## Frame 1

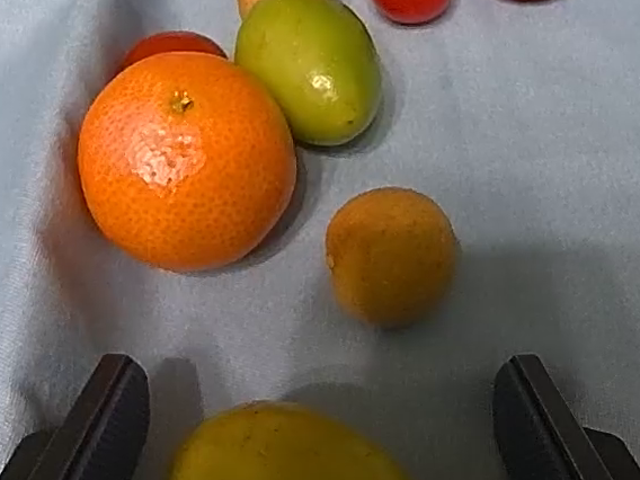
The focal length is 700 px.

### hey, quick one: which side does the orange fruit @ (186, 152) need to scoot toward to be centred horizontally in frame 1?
right

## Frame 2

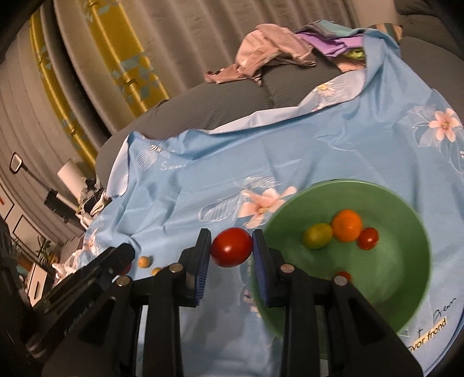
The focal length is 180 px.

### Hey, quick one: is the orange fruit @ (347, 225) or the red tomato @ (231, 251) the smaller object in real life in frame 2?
red tomato

